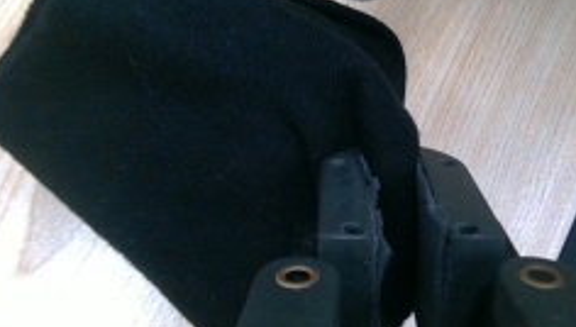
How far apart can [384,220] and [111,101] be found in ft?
0.16

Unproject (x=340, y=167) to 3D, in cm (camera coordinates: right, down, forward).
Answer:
(0.9, 0.1, 9.1)

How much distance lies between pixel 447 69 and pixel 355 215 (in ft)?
0.32

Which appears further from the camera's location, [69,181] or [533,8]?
[533,8]

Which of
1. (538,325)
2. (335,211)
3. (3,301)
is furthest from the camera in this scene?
(3,301)

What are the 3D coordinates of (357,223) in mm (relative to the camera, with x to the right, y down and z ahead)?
(10, 9, 77)

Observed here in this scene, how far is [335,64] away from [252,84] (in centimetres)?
1.4

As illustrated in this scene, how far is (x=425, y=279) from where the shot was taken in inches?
3.19

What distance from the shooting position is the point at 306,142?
0.09 metres

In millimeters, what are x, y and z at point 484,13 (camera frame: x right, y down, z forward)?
(63, -48, 165)

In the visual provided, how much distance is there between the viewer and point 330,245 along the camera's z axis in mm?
74

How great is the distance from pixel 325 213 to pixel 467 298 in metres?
0.02

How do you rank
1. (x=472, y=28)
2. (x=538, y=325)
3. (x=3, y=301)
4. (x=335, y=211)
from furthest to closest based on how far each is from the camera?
(x=472, y=28), (x=3, y=301), (x=335, y=211), (x=538, y=325)

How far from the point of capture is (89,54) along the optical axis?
88 millimetres

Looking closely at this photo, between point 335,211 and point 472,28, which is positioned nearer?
point 335,211

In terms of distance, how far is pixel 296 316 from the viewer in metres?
0.06

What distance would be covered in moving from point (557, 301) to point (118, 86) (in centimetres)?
7.2

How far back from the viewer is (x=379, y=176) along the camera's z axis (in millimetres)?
91

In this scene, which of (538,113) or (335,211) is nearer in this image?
(335,211)

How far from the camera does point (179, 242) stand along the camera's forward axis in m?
0.09

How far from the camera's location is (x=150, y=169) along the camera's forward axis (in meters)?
0.09

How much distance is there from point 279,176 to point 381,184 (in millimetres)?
18

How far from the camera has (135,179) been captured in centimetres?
9.0
